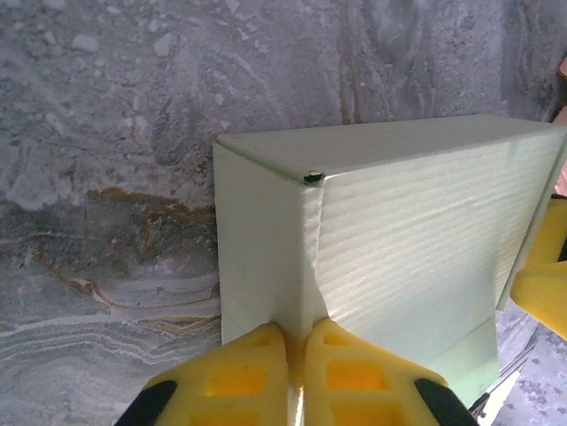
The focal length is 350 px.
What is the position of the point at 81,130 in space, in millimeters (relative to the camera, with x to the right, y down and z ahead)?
(-45, -18, 75)

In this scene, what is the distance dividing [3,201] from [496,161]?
13.8 cm

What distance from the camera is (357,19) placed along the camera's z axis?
0.353ft

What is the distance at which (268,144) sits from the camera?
9.0cm

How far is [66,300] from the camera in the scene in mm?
87

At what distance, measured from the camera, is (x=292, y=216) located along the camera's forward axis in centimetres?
7.5

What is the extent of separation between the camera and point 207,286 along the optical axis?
11.4 cm

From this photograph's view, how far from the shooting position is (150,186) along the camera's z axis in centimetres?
8.9

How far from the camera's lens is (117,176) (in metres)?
0.08

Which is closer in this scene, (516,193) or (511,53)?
(516,193)

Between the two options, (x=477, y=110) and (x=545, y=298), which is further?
(x=477, y=110)

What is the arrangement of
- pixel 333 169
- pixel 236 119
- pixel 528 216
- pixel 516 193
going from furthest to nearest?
pixel 528 216 → pixel 516 193 → pixel 236 119 → pixel 333 169

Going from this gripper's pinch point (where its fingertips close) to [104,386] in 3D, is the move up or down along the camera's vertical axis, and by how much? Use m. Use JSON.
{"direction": "down", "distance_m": 0.018}

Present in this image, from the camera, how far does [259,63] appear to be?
0.09m

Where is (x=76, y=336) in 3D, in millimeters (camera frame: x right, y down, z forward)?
(-57, 33, 93)

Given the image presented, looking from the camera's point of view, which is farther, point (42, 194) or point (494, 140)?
point (494, 140)

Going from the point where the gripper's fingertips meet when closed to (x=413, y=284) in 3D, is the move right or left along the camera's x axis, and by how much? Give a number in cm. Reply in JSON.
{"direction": "right", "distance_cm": 4.0}

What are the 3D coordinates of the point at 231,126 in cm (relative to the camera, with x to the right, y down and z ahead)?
(-1.6, -2.4, 9.6)

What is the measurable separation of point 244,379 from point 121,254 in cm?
4.7

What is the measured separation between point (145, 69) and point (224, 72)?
0.02 m

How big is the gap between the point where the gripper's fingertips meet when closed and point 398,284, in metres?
0.04

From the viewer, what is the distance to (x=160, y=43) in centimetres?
7.7

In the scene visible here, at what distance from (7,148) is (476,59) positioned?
17.5 centimetres

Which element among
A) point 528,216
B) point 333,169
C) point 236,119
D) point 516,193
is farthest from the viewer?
point 528,216

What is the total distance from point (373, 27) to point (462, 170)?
5.4 centimetres

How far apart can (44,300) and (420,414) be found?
0.09 m

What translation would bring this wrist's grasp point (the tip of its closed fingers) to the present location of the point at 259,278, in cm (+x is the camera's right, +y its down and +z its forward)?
(-0.9, -1.8, 0.1)
